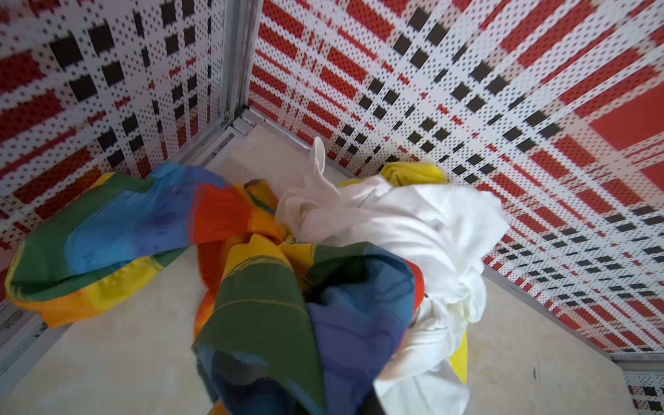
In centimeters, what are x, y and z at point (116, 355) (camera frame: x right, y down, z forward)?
(-22.6, 14.6, 24.1)

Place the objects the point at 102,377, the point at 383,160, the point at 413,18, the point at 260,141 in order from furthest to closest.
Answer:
the point at 383,160 > the point at 260,141 > the point at 413,18 > the point at 102,377

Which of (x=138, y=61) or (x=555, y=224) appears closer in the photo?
(x=138, y=61)

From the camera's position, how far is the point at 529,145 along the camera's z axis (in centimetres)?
37.3

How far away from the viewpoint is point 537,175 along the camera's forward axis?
0.404m

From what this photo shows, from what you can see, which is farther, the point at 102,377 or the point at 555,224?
the point at 555,224

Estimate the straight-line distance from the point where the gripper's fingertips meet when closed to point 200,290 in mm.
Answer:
269

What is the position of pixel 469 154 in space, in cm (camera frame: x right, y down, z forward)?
(24.4, -8.5, 42.1)

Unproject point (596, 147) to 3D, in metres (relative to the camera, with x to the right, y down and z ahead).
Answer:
(0.386, -0.080, 0.342)

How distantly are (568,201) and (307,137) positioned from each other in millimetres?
506

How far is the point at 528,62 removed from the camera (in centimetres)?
29.9

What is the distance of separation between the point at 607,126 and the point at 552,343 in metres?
0.494

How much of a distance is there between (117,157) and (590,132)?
641 mm

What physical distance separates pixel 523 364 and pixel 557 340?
0.176m

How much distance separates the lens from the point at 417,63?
13.49 inches

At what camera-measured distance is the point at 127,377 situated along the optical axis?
23.8 centimetres

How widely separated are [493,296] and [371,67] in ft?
1.734

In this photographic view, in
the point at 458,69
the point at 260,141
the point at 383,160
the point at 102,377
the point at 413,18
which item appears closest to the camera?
the point at 102,377

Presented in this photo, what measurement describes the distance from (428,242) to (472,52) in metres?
0.253

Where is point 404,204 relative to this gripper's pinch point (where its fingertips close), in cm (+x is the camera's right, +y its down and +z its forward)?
(7.8, -5.2, 16.5)

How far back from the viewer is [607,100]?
29.9 cm

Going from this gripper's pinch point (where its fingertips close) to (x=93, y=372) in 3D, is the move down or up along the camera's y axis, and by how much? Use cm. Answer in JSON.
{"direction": "down", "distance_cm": 10.3}

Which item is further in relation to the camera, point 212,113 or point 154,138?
point 212,113

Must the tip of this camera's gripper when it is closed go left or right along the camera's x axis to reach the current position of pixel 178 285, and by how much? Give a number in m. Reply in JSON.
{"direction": "left", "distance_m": 0.193}

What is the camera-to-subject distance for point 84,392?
0.221 meters

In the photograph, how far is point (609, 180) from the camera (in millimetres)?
368

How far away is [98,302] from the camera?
224mm
